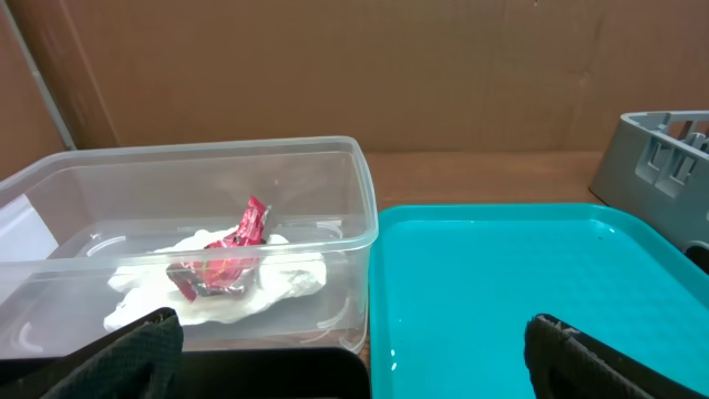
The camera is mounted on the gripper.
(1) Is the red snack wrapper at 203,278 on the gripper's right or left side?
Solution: left
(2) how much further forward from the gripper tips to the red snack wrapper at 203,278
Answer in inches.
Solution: 5.6 in
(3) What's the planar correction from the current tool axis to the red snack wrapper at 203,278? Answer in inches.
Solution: 4.4 in left, then 3.8 in down
